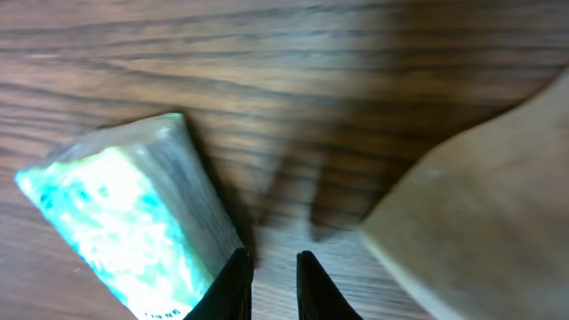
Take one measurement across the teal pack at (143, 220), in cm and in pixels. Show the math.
Physical size ≈ 5.2 cm
Opposite edges: (79, 255), (211, 184)
Size in the image = √((211 − 79)² + (255 − 184)²) = 150 px
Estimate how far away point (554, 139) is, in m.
0.07
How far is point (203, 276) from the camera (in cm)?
9.2
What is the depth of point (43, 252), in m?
0.16
